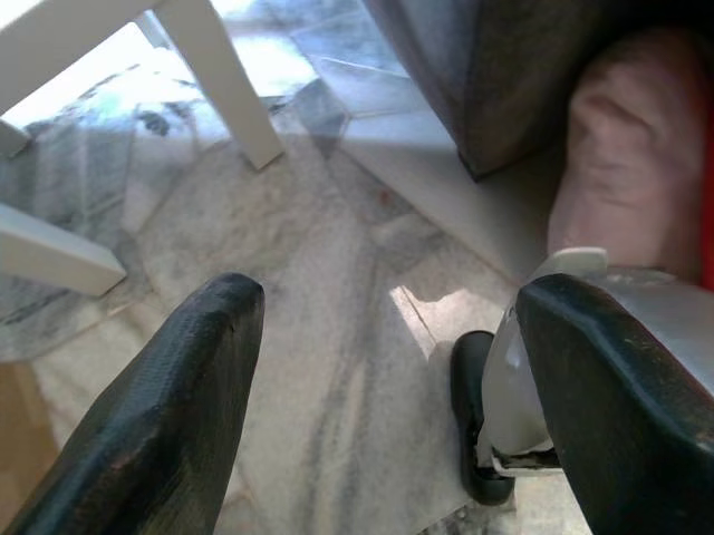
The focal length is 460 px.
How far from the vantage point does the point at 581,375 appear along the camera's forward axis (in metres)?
0.07

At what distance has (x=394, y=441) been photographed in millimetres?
554

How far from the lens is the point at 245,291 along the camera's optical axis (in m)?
0.09

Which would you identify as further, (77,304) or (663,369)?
(77,304)

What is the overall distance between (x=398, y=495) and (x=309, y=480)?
109mm

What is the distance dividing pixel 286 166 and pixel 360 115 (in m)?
0.14

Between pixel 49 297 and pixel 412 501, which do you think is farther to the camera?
pixel 49 297

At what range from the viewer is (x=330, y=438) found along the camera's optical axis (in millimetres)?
561

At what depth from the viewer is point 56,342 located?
2.057ft

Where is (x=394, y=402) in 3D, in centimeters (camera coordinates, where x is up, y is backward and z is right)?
(-16.8, -56.6, 4.3)

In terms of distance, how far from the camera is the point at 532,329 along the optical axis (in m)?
0.10

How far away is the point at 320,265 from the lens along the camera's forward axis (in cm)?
61.8

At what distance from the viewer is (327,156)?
0.66 meters

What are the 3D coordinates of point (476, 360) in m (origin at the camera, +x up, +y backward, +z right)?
(-0.107, -0.523, 0.136)

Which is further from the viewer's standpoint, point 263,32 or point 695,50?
point 263,32

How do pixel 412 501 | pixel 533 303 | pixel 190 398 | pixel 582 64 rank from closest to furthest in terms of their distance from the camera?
pixel 190 398, pixel 533 303, pixel 582 64, pixel 412 501

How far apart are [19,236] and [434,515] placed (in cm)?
55.6

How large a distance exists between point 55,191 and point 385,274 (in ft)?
1.72

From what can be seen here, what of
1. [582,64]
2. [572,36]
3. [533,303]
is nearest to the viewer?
[533,303]

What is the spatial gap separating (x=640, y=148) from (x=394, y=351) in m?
0.36

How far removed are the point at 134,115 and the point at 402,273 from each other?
1.629ft

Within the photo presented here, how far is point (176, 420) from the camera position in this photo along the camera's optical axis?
5.7cm

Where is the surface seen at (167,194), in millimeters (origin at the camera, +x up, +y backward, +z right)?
(110, -670, -284)
